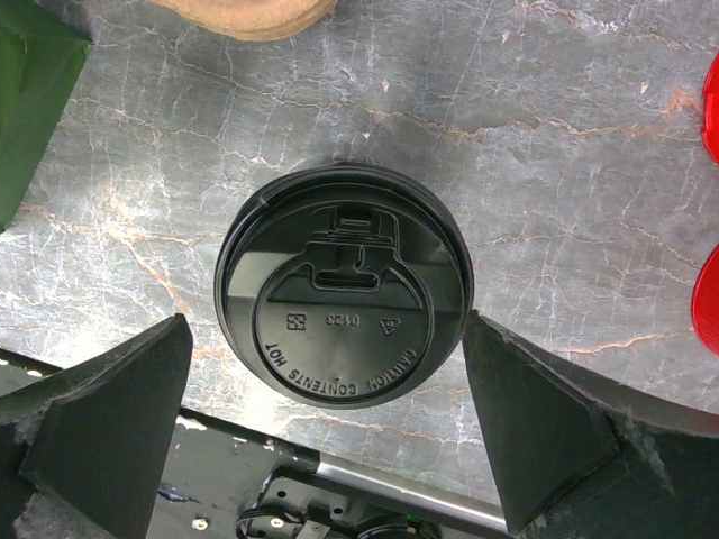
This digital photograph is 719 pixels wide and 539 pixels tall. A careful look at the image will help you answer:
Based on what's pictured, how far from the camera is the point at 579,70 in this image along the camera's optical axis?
234 millimetres

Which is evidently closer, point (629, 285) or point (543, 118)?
point (543, 118)

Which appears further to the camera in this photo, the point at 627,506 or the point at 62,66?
the point at 62,66

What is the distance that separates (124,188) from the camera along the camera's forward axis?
0.794 feet

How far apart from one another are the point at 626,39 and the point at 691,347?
0.183m

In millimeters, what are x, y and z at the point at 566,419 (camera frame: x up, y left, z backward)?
(-27, -37, -88)

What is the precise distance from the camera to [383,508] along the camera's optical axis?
12.90 inches

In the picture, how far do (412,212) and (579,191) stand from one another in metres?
0.149

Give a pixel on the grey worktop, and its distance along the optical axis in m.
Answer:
(554, 146), 0.247 m

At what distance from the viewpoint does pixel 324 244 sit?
14.7 cm

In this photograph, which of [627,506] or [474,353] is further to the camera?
[474,353]

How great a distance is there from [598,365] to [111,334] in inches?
11.41

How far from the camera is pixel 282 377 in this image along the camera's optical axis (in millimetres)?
167

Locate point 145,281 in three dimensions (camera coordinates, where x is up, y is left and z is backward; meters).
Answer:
(-0.007, 0.119, -0.262)

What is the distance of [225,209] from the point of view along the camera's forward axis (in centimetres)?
25.0

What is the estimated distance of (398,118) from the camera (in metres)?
0.238

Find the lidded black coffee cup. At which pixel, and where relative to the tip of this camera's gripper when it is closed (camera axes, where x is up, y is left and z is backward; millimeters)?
(344,282), offset (13, -5, -5)

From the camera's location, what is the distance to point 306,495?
32.0 centimetres

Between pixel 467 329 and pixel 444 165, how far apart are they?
119mm
